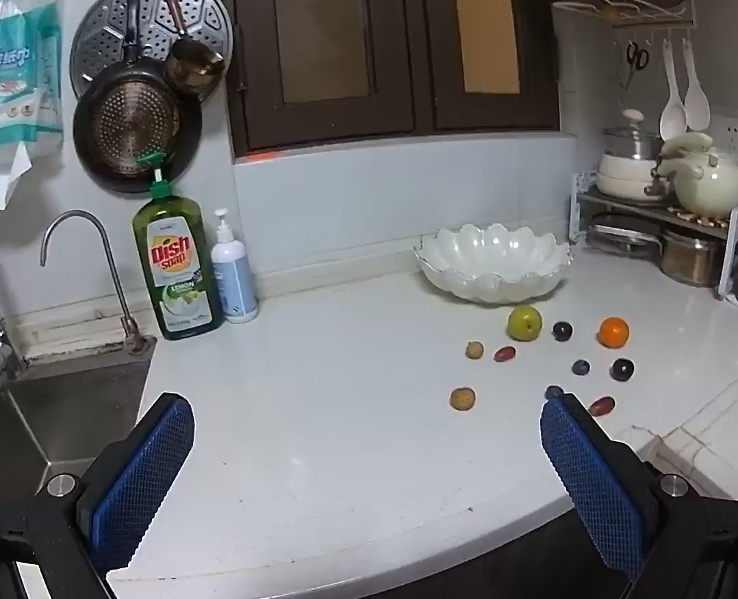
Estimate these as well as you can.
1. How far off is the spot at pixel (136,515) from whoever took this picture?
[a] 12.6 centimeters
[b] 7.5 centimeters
b
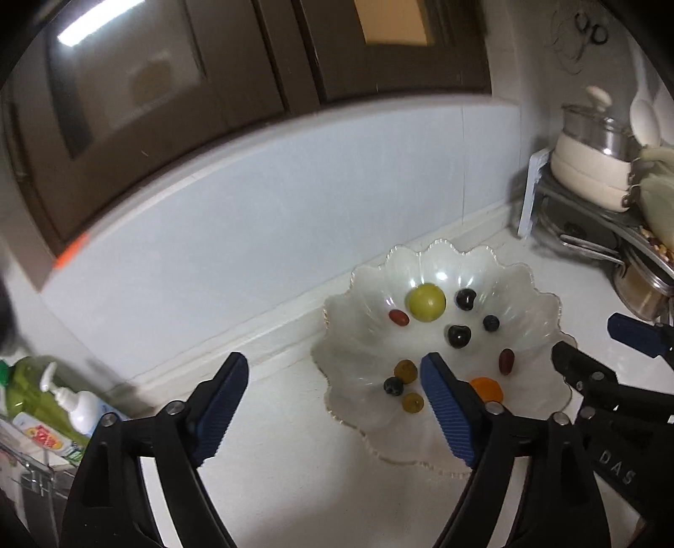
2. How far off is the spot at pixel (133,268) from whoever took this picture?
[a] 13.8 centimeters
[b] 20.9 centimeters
b
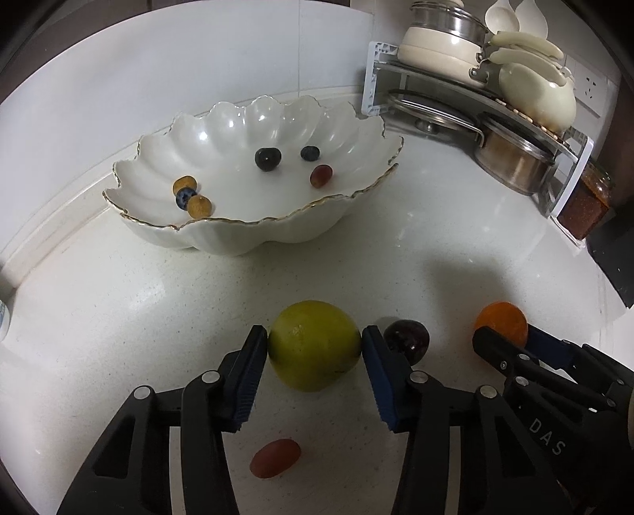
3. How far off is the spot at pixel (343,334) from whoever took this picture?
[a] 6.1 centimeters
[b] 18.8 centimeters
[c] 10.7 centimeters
c
